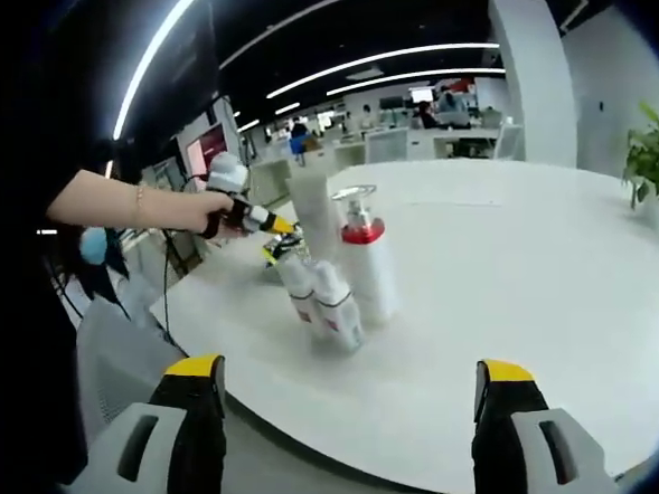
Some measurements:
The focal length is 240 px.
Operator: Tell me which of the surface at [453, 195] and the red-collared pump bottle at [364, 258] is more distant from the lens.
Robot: the surface at [453, 195]
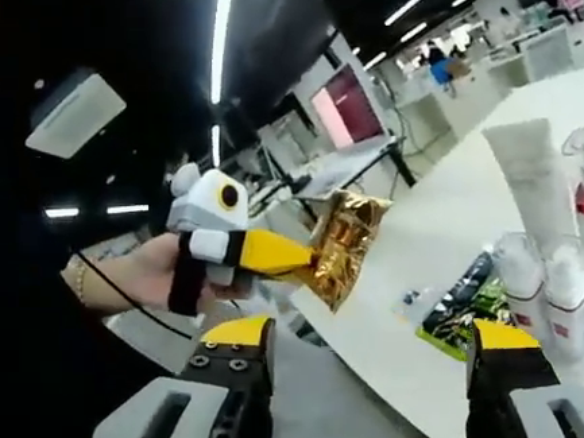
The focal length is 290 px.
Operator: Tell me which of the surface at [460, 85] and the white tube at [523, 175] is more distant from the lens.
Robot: the surface at [460, 85]
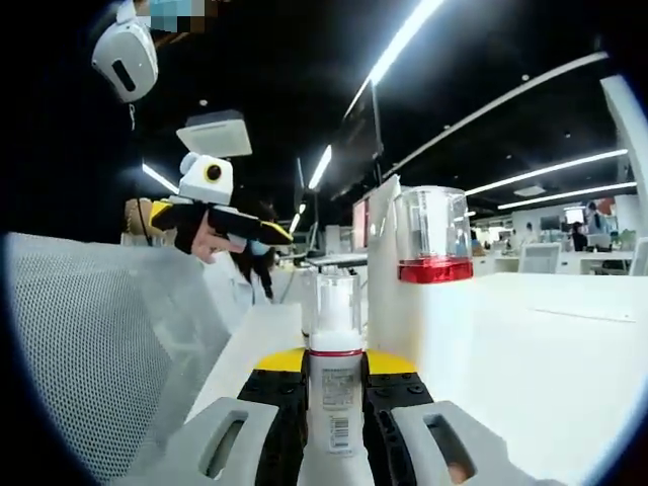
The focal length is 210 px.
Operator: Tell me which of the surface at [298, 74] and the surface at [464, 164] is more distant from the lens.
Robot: the surface at [464, 164]
